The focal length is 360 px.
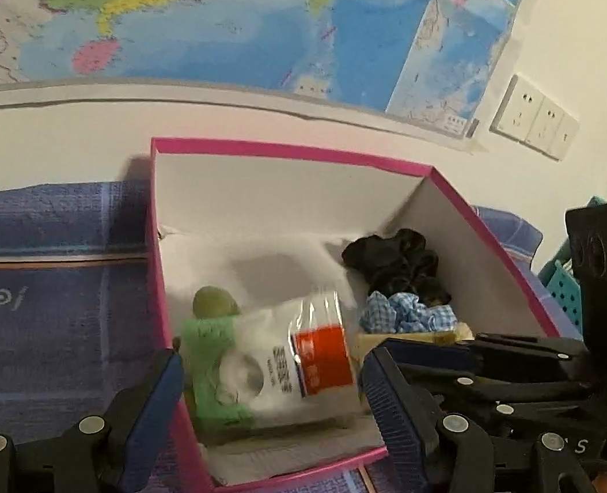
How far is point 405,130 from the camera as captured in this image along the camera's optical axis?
365mm

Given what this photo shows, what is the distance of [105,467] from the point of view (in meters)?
0.056

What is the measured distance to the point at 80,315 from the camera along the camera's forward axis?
0.232m

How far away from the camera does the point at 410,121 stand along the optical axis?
1.176 ft

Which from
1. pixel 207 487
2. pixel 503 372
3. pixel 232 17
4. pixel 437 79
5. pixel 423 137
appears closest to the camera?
pixel 207 487

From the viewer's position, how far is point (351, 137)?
350 mm

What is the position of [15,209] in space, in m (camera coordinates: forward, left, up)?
(0.229, 0.245, 0.035)

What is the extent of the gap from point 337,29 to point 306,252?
215 mm

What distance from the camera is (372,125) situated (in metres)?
0.346

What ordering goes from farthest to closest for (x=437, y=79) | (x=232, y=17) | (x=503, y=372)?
(x=437, y=79) > (x=232, y=17) > (x=503, y=372)

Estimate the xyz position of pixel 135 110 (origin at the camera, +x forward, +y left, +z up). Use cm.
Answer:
(25.0, 13.4, 11.2)

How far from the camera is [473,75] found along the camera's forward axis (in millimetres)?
338

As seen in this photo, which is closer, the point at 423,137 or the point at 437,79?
the point at 437,79

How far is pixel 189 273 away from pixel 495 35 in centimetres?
41.2

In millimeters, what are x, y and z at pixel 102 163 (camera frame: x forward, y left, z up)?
(266, 172, 74)

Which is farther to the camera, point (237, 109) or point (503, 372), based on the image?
point (237, 109)

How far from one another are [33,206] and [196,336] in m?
0.198

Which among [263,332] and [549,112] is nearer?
[263,332]

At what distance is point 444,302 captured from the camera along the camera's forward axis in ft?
1.121

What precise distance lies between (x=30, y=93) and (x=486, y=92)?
0.468m

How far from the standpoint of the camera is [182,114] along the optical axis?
0.883 ft

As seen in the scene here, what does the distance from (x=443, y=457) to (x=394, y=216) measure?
0.358 meters

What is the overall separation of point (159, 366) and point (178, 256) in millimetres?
217
